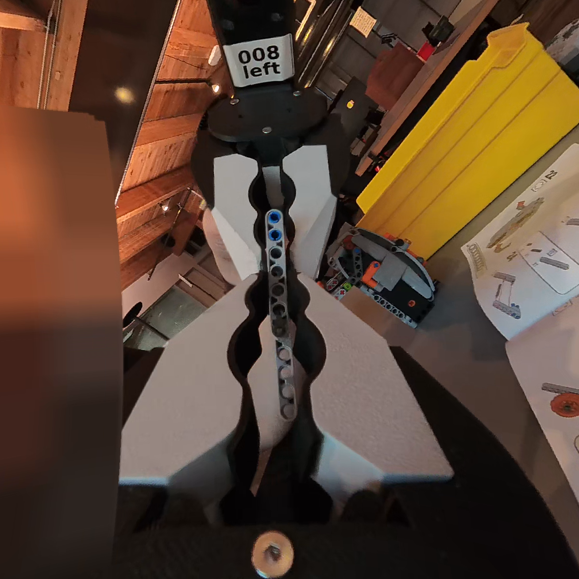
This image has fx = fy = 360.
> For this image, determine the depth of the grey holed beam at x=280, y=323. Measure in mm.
144 mm
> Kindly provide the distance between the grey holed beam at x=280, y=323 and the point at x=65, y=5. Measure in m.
3.64 m
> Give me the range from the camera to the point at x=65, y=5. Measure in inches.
105 in
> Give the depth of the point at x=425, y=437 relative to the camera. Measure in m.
0.07 m
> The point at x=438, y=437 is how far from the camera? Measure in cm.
7 cm
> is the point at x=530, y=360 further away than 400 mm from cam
no
